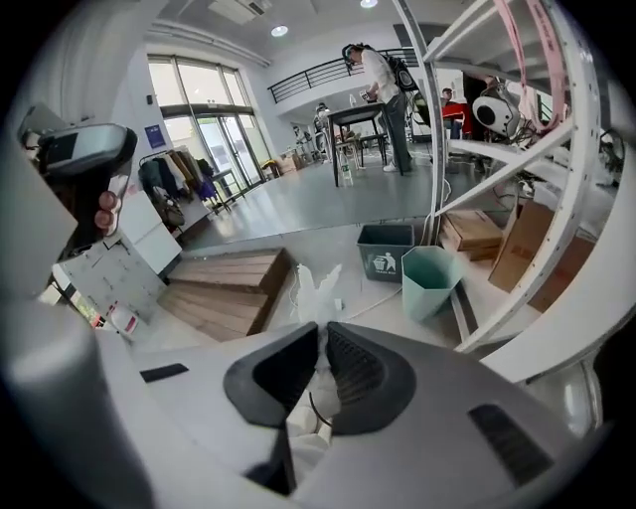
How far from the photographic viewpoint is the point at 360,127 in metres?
3.26

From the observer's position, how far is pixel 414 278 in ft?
2.02

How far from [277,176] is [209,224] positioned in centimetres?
331.9

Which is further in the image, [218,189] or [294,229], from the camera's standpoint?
[218,189]

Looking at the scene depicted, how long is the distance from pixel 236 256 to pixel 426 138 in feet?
19.99

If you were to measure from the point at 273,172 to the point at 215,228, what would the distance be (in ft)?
12.10

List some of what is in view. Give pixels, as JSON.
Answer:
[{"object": "crumpled tissue", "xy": [314, 289]}]

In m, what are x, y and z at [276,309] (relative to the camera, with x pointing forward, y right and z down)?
(0.894, -0.279, 0.378)

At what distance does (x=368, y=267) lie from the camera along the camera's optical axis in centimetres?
78.9

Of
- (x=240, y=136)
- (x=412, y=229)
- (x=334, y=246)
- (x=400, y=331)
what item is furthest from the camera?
(x=240, y=136)

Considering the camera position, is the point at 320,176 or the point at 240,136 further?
the point at 240,136

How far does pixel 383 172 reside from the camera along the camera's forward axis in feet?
5.16

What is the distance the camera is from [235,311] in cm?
82.9

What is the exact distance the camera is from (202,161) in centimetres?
221.2

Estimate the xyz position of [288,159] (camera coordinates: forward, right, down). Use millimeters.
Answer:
(4584, -1089, -3069)

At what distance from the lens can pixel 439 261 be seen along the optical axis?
52.7 centimetres

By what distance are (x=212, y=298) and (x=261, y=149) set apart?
557.7cm

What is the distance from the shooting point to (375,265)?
75.2 centimetres
